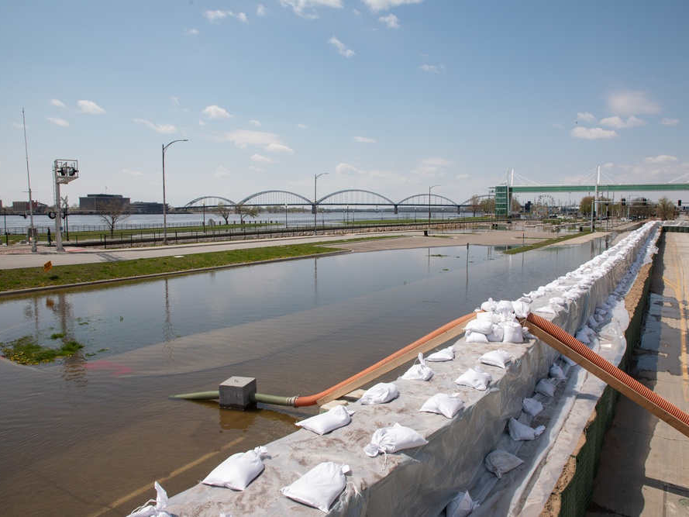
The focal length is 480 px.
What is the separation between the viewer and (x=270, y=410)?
8665mm

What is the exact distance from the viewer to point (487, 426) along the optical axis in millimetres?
5228

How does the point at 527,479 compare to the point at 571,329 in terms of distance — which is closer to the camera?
the point at 527,479

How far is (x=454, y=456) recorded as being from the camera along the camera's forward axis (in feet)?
14.6

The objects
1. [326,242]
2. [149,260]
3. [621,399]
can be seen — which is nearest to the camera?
[621,399]

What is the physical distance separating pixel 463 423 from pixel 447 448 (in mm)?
368

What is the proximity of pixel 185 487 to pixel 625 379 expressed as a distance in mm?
5796

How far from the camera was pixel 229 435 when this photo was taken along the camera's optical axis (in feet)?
25.3

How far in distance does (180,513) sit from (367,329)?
11.0 m

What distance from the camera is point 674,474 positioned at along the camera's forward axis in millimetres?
6125

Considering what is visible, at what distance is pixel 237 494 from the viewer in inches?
132

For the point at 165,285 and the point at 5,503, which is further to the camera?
the point at 165,285

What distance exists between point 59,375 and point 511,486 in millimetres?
9899

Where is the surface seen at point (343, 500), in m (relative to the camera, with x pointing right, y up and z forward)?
(0.00, -1.63, 3.20)

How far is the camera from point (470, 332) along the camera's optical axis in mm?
7285

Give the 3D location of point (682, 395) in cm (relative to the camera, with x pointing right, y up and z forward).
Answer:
(639, -260, 882)

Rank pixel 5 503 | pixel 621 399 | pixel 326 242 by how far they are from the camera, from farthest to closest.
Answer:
pixel 326 242 → pixel 621 399 → pixel 5 503

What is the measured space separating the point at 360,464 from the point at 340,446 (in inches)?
15.1

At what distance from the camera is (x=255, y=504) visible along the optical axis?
10.7 ft

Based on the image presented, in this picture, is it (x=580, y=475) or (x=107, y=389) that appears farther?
(x=107, y=389)

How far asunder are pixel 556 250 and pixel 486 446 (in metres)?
39.2

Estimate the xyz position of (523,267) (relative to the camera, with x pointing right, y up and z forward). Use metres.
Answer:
(11.05, -0.58, 29.04)

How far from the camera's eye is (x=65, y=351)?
40.3ft
